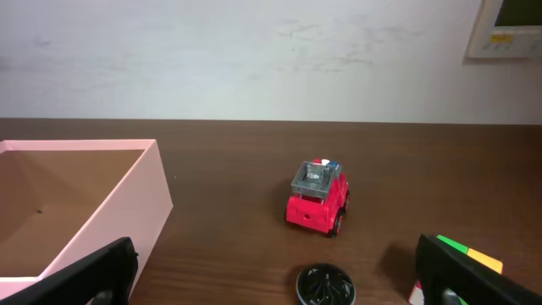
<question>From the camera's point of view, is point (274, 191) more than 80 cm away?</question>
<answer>No</answer>
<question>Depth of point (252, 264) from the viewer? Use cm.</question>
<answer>28.8 cm from the camera.</answer>
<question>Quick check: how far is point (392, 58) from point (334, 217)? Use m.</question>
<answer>Close to 0.392 m.</answer>
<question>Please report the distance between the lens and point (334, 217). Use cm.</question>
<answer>30.8 cm or so.</answer>
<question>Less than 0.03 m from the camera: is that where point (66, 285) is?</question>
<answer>No</answer>
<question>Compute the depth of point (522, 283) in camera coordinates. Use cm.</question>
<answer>26.6 cm.</answer>
